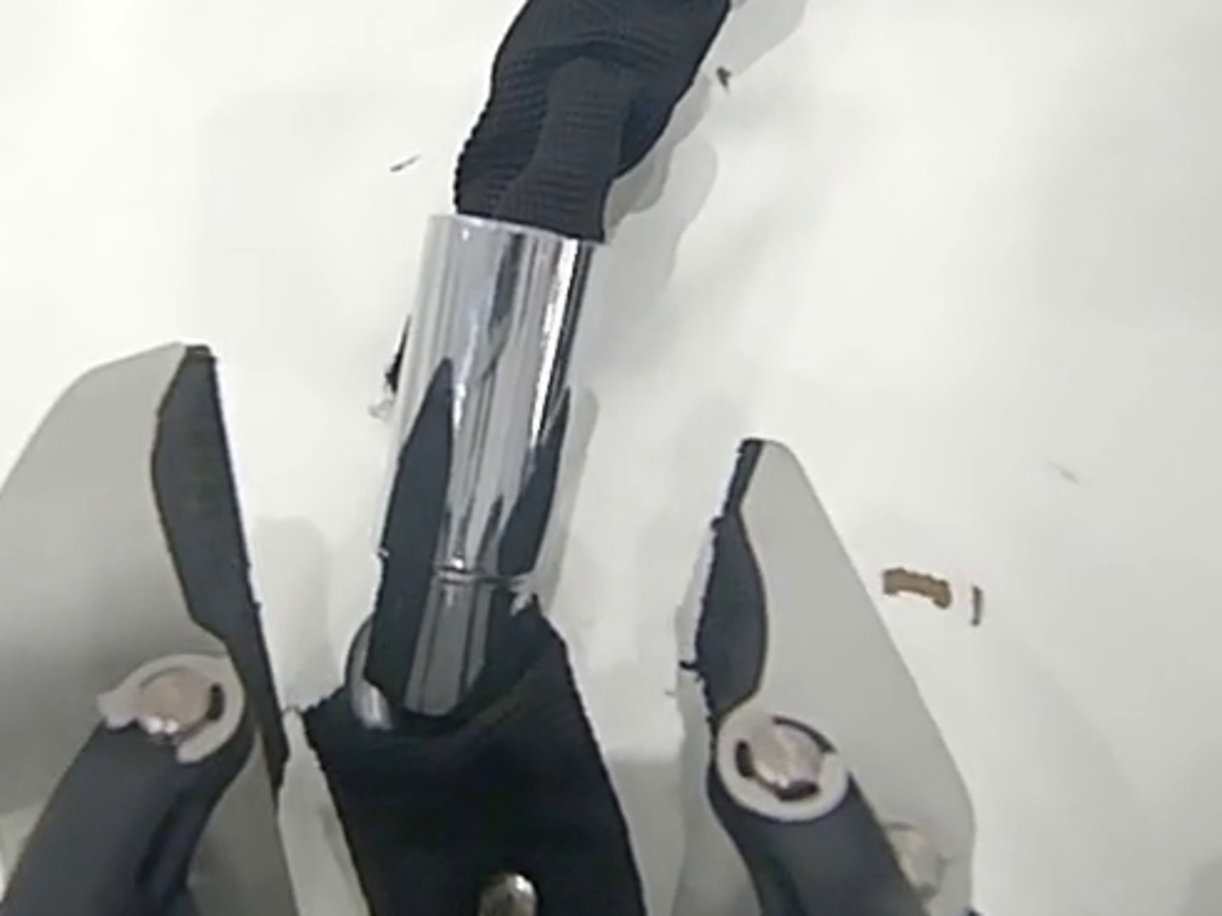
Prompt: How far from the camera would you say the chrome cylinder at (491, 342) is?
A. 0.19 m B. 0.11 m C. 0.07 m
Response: B.

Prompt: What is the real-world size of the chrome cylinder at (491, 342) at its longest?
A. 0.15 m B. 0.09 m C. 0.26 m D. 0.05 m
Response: D.

